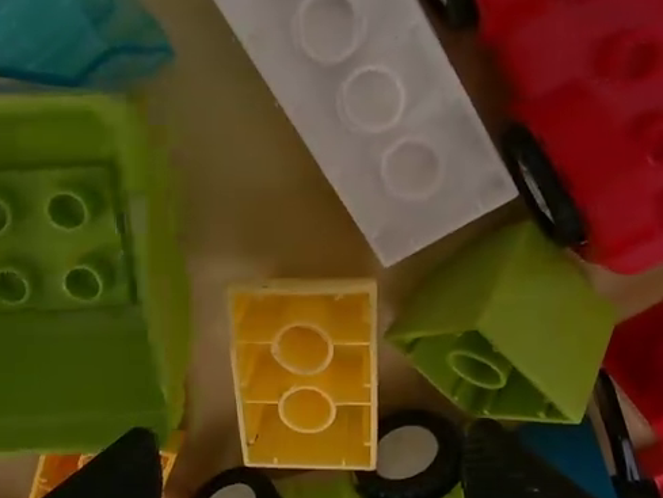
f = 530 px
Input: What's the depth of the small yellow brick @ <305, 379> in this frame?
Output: Around 12 centimetres.
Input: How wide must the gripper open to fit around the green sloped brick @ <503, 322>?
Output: Best guess: 4 centimetres.
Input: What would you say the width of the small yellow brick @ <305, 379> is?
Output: I'd say 3 centimetres.
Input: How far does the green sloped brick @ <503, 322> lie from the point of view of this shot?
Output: The depth is 11 centimetres.
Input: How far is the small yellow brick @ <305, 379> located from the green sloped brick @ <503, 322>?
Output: 5 centimetres
